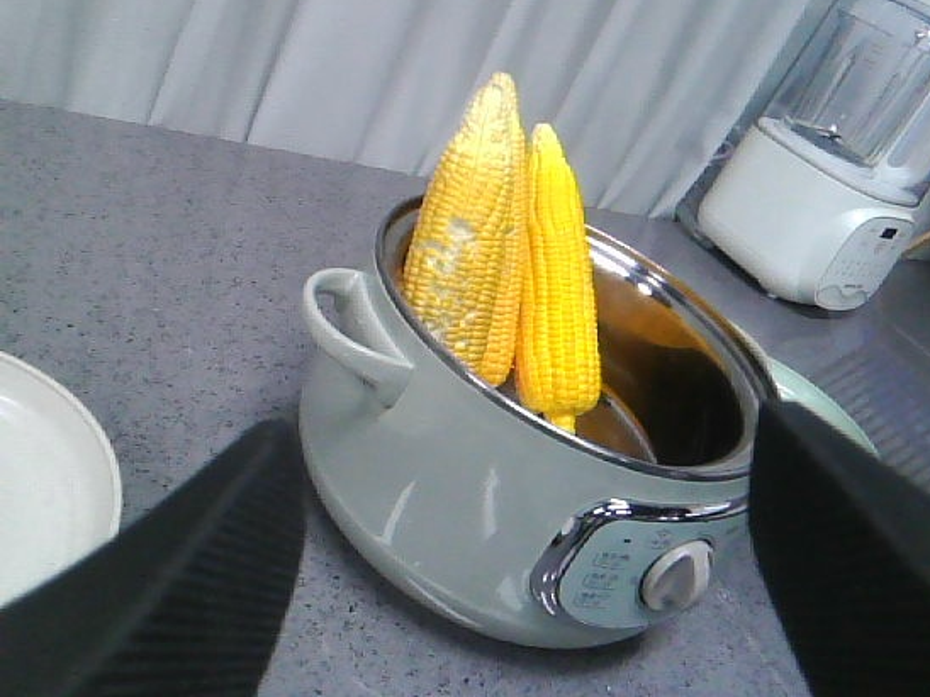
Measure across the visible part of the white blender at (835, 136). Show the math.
True size ≈ 21.2 cm
Opposite edges: (775, 96), (924, 196)
Size in pixels = √((924 − 775)² + (196 − 96)²) = 179 px
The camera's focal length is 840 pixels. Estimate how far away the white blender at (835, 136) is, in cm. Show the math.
Distance = focal length × true size / size in pixels = 840 × 21.2 / 179 = 99.5 cm
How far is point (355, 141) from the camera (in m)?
0.804
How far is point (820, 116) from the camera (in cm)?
100.5
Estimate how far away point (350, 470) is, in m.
0.391
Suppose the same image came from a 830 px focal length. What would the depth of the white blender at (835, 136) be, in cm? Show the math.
Distance = focal length × true size / size in pixels = 830 × 21.2 / 179 = 98.3 cm
